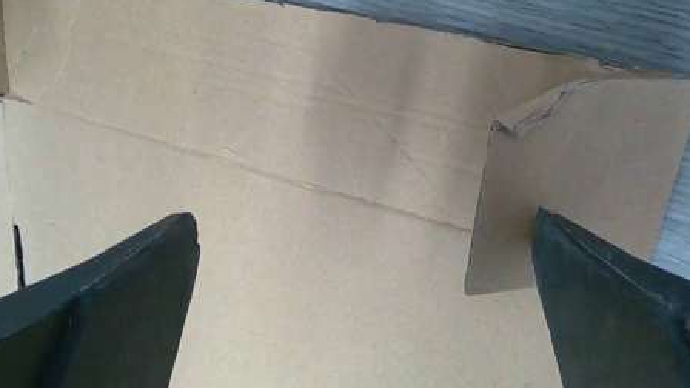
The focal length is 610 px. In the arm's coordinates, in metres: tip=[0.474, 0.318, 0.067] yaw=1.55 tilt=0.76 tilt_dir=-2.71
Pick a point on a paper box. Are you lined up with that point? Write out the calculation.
Paper box: at (347, 154)
Going straight down, the gripper lands at: (419, 178)
Error right in the image ≈ -0.025 m
Error up in the image ≈ 0.006 m
Image right, in the arm's axes = (cos(yaw), sin(yaw)) = (cos(1.55), sin(1.55)) = (0.021, 1.000)
Image up, in the arm's axes = (-sin(yaw), cos(yaw)) = (-1.000, 0.021)
Move = error right × image right + error up × image up = -0.025 × (0.021, 1.000) + 0.006 × (-1.000, 0.021) = (-0.007, -0.025) m
Target = tip + move = (0.474, 0.318) + (-0.007, -0.025) = (0.467, 0.293) m
Length of the move = √((-0.007)² + (-0.025)²) = 0.026 m
Lined up (within 0.02 m)? 0.026 ≥ 0.02, so no
